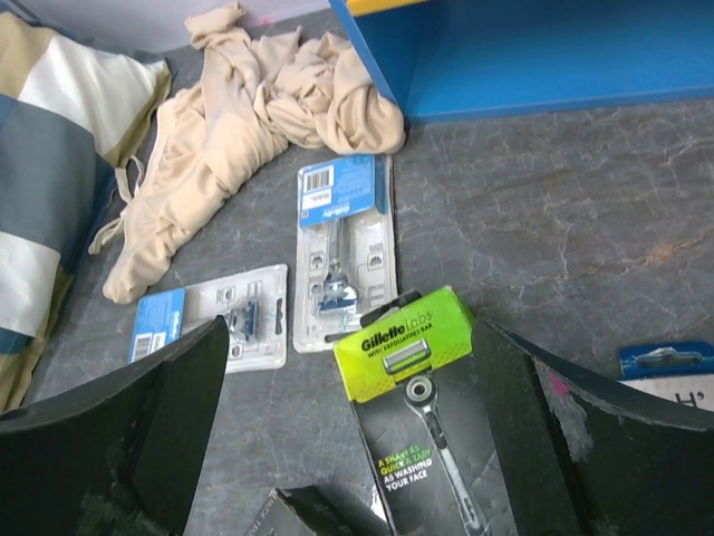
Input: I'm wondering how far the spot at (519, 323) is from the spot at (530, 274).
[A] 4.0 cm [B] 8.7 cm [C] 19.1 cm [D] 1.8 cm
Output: A
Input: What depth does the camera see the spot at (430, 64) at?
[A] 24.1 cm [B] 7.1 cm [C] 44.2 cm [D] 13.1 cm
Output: C
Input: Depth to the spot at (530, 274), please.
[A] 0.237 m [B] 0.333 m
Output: B
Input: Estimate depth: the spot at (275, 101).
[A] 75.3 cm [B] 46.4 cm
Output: B
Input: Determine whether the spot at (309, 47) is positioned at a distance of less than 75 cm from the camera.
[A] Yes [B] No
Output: A
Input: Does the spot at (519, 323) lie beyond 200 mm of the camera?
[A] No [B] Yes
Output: B
